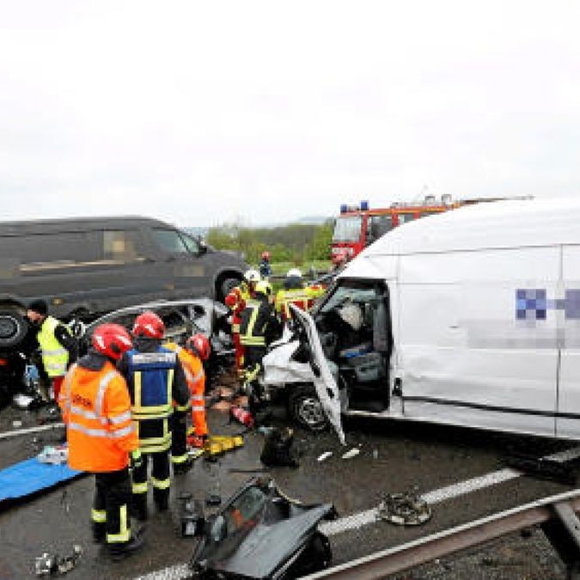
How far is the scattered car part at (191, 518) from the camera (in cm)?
383.1
